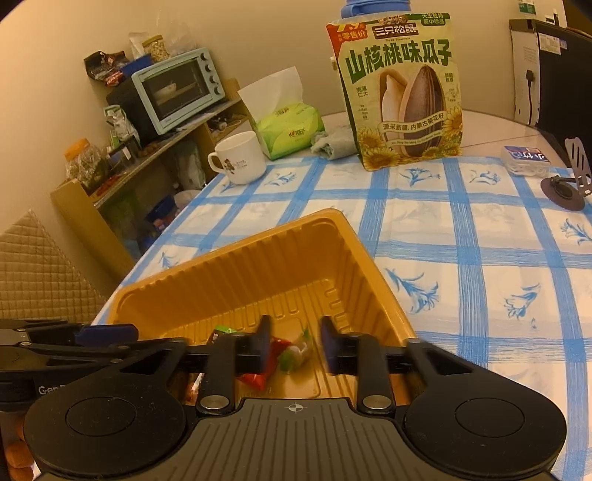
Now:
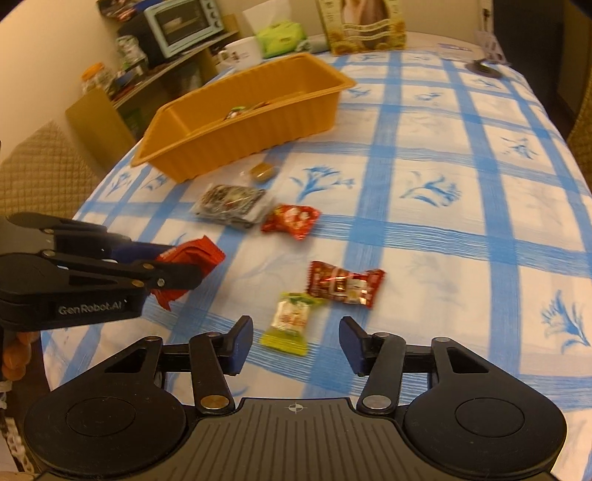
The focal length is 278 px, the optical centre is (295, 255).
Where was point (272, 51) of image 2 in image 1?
[278, 150]
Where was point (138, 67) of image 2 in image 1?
[125, 148]
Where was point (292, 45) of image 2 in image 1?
[306, 140]
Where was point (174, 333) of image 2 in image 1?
out of view
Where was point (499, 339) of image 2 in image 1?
out of view
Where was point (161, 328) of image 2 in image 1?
out of view
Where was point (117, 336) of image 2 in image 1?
out of view
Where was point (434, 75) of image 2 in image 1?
[517, 227]
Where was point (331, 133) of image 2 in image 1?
hidden
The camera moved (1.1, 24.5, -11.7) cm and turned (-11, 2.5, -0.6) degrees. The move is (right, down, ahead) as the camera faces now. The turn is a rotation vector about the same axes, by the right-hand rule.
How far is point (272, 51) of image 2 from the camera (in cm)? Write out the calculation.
In image 1: (278, 150)
Lens distortion: too large to triangulate
Estimated depth ≈ 60.8 cm
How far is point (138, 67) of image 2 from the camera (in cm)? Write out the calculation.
In image 1: (125, 148)
Lens distortion: too large to triangulate
Estimated depth ≈ 80.6 cm
